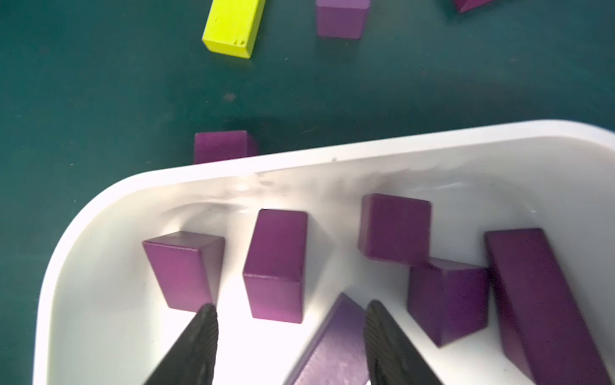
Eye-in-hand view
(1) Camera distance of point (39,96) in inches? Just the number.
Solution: 7.3
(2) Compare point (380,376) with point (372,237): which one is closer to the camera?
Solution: point (380,376)
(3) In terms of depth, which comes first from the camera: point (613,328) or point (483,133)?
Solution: point (483,133)
